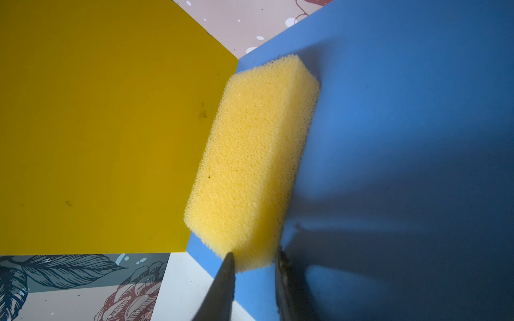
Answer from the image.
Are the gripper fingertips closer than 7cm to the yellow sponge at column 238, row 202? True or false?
true
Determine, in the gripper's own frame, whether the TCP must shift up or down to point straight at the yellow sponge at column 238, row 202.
up
